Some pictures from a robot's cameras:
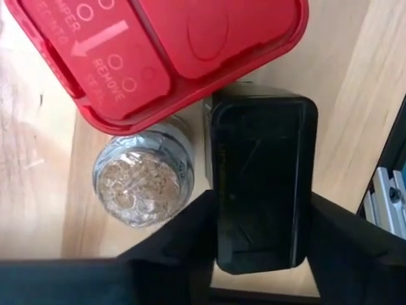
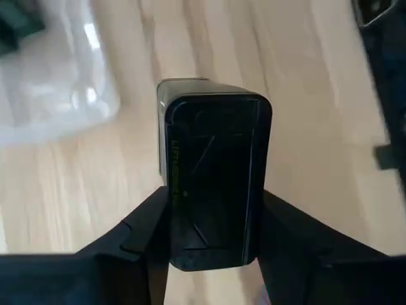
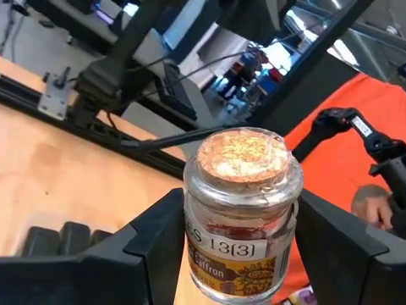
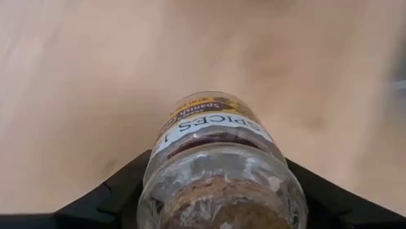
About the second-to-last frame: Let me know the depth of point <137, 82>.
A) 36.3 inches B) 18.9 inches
A)

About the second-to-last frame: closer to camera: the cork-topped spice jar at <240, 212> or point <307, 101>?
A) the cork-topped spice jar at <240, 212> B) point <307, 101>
A)

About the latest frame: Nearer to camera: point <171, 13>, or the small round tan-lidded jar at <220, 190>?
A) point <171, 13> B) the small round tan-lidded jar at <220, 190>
B)

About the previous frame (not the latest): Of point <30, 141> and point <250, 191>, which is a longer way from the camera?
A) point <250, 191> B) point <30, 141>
B)

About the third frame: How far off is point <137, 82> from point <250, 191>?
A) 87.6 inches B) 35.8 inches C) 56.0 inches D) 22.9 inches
B)

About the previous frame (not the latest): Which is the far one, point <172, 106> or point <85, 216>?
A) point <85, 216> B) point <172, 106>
B)

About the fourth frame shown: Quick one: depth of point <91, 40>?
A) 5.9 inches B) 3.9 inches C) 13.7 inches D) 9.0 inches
A)

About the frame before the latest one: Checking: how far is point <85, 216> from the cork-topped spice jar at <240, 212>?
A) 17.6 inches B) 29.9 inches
A)

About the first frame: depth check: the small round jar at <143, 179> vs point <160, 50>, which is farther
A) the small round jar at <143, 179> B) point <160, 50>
A)

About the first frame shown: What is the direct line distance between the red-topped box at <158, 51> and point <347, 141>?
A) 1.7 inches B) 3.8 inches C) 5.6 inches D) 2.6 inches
C)

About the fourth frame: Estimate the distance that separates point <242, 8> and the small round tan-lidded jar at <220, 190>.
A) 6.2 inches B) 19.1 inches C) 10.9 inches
A)

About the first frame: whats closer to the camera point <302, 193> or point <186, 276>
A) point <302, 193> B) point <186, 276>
B)

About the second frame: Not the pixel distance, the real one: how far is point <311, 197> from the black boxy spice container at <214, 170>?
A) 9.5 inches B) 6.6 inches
A)

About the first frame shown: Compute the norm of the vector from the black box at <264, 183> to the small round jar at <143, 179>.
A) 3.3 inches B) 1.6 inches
B)

